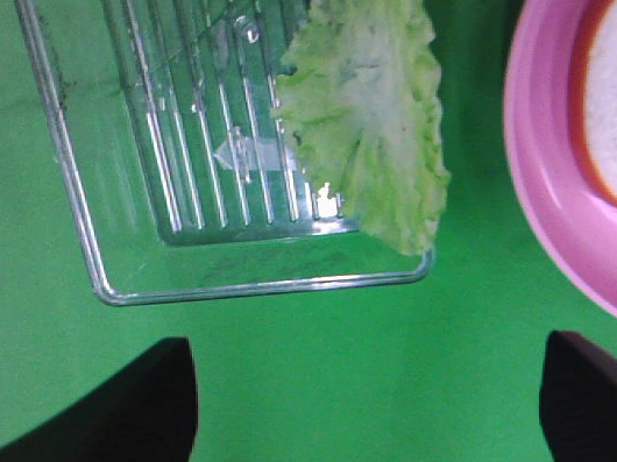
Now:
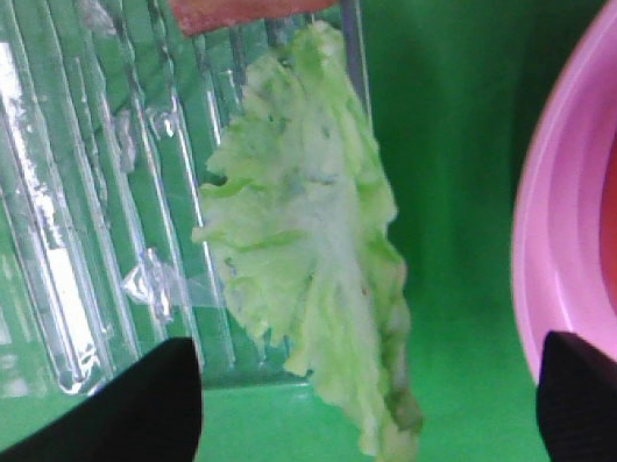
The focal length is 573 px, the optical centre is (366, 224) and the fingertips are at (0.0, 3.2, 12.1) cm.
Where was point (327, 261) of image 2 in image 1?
[372, 126]
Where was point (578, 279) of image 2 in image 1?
[551, 146]
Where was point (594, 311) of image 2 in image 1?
[563, 169]
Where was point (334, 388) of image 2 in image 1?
[376, 222]
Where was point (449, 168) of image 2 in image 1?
[458, 62]
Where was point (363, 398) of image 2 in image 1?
[400, 219]
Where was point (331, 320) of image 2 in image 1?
[374, 169]
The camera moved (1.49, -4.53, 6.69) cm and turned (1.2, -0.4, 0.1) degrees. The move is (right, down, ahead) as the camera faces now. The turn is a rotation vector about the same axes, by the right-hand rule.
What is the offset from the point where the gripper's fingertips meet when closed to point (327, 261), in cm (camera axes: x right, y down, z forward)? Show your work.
Match in image 1: (372, 126)
Lens distortion: small
Without the rotation = (372, 126) rotated by (-1.2, 0.4, -0.1) degrees = (376, 138)
Shift in y = 138 - 261 = -123 px
Pixels from centre = 138 - 224 = -86 px
Depth = (focal length × move down - pixels from centre × move ahead) / shift = (573 × (-4.53) - (-86) × 6.69) / (-123) = (-2595.69 - (-575.34)) / (-123) = -2020.35 / (-123) = 16.4 cm
Right of the camera = (x - centre x) × depth / focal length = (327 - 366) × 16.4 / 573 = -1.1 cm
Down from the camera = (y - centre y) × depth / focal length = (261 - 224) × 16.4 / 573 = 1.1 cm
Offset = (right, down, depth) - fingertips = (-1.1, 1.1, 16.4) - (0.0, 3.2, 12.1) = (-1.1, -2.1, 4.3) cm
Is that point where the fingertips would close? no
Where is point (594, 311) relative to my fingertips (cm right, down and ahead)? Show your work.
Match in image 1: (563, 169)
Lens distortion: small
Without the rotation = (563, 169) rotated by (-1.2, 0.4, -0.1) degrees = (567, 181)
Shift in y = 181 - 311 = -130 px
Pixels from centre = 181 - 224 = -43 px
Depth = (focal length × move down - pixels from centre × move ahead) / shift = (573 × (-4.53) - (-43) × 6.69) / (-130) = (-2595.69 - (-287.67)) / (-130) = -2308.02 / (-130) = 17.8 cm
Right of the camera = (x - centre x) × depth / focal length = (594 - 366) × 17.8 / 573 = 7.1 cm
Down from the camera = (y - centre y) × depth / focal length = (311 - 224) × 17.8 / 573 = 2.7 cm
Offset = (right, down, depth) - fingertips = (7.1, 2.7, 17.8) - (0.0, 3.2, 12.1) = (7.1, -0.5, 5.7) cm
Is that point where the fingertips would close? no
